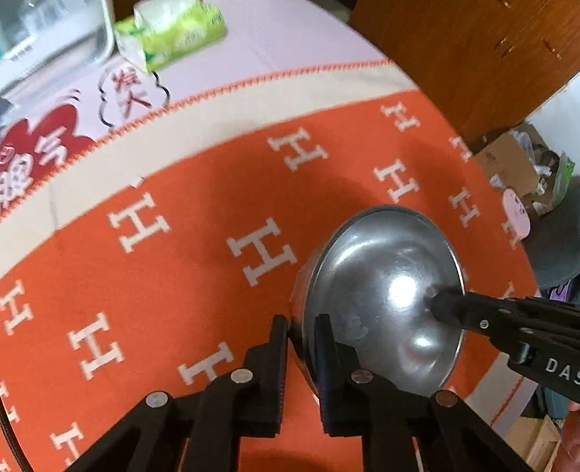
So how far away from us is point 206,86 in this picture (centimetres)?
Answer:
29.0 centimetres
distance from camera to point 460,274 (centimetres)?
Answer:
14.4 centimetres
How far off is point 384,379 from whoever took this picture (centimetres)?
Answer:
7.3 centimetres
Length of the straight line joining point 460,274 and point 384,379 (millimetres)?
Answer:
105 millimetres
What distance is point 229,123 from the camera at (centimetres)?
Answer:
27.5 centimetres
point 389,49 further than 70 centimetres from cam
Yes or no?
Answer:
yes
